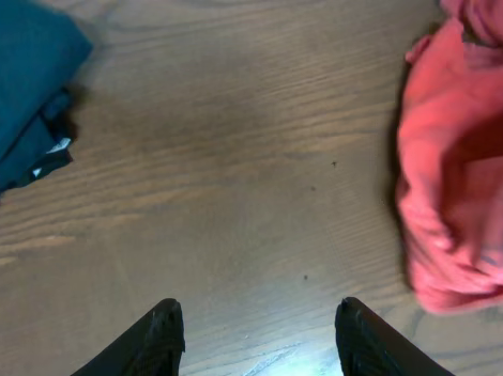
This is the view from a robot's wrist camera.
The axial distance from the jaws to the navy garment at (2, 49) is 26.5 centimeters.
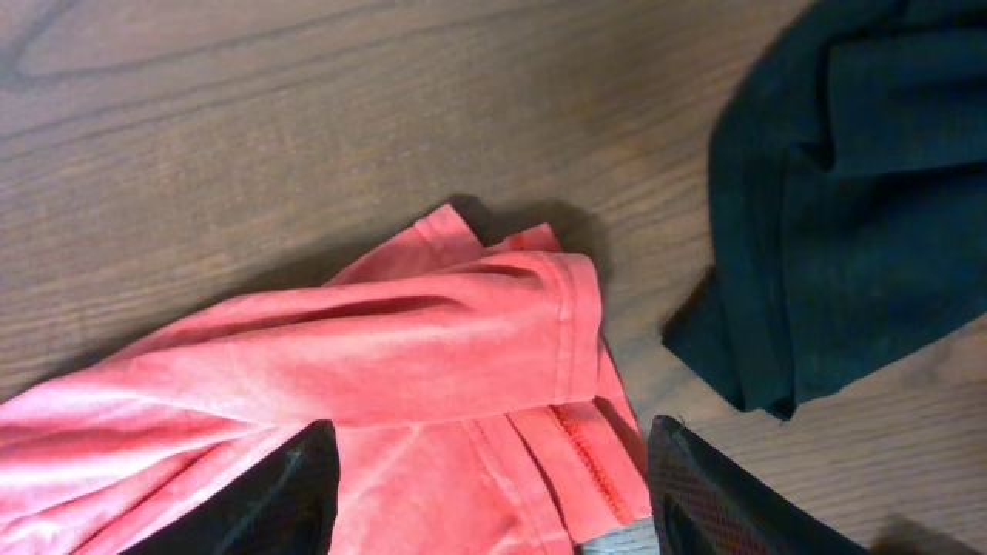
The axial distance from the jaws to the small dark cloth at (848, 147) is 11.0 centimeters.
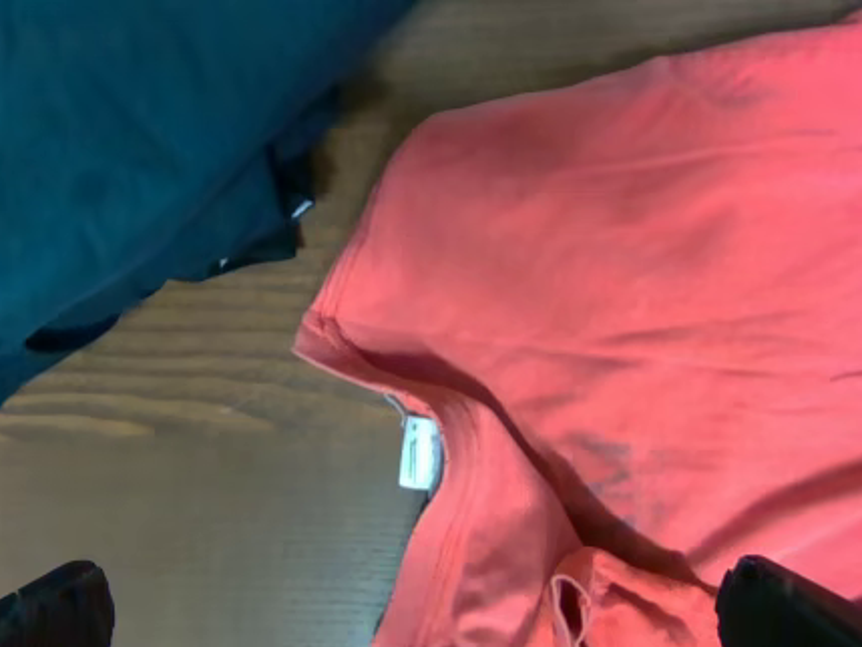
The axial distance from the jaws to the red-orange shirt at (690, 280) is 19.4 centimeters.
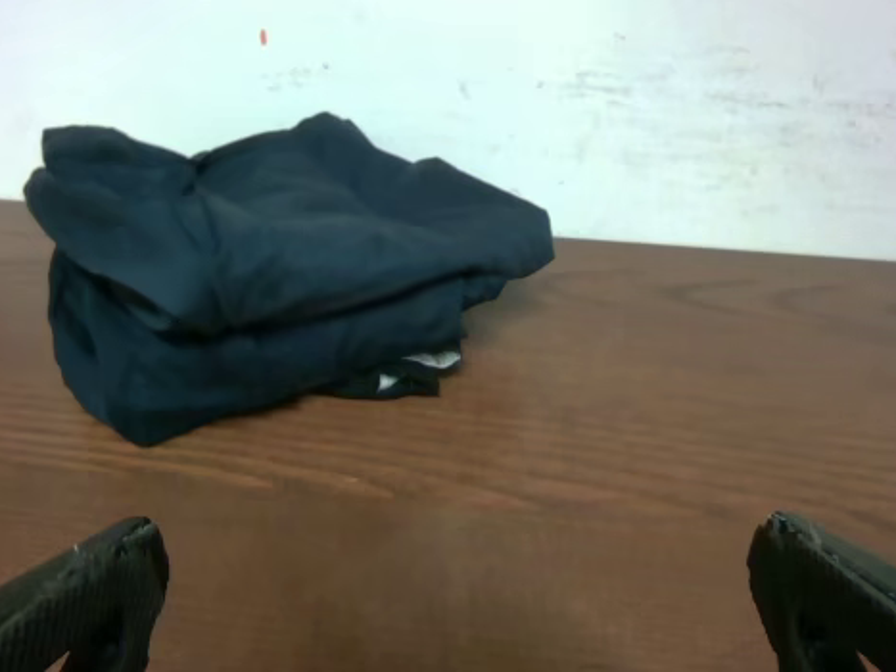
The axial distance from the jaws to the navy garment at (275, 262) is 20.7 centimeters.
